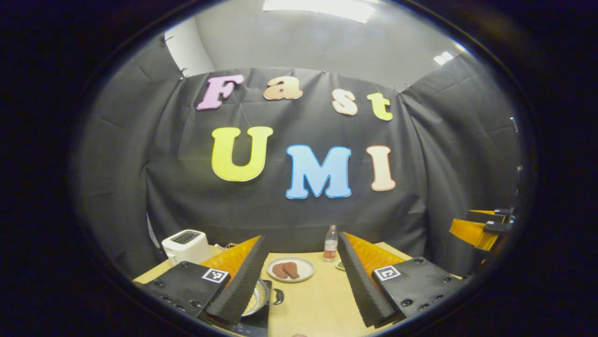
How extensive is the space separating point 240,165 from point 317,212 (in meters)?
0.492

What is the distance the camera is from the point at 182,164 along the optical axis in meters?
0.690

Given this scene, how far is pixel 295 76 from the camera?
3.181 ft

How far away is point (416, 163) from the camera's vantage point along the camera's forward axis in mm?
818

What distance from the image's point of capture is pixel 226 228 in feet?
2.261

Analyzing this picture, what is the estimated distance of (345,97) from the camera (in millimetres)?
978

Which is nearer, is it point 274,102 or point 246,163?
point 246,163

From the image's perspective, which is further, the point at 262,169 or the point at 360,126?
the point at 360,126

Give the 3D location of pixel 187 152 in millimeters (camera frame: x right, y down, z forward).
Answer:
(-669, -123, 711)

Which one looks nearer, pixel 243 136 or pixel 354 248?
pixel 354 248

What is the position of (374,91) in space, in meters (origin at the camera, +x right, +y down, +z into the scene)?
(0.707, -0.821, 1.067)

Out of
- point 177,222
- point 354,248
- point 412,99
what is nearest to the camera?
point 354,248

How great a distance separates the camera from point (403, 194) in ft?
2.554

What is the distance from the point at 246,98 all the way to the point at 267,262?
1111 millimetres

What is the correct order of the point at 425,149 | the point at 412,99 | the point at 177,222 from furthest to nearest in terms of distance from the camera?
the point at 412,99, the point at 425,149, the point at 177,222

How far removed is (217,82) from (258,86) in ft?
1.252

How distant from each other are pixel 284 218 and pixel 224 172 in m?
0.423

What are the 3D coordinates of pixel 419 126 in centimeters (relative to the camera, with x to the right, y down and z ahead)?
(97.6, -40.3, 85.2)

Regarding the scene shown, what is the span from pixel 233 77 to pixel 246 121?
1.812ft

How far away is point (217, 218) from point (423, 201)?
1300 millimetres

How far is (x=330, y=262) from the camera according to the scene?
595 millimetres

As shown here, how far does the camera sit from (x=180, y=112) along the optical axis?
0.761 m

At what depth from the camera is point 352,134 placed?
88.3 cm
